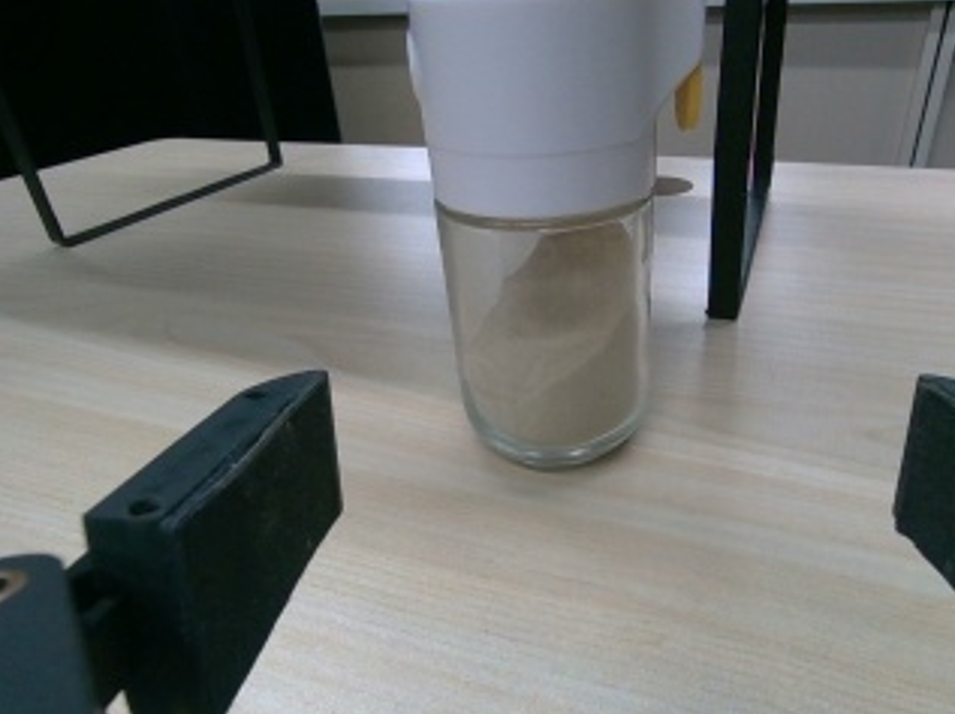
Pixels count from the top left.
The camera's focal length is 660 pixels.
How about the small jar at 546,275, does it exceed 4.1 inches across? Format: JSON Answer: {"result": false}
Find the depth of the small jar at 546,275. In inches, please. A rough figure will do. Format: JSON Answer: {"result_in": 8}
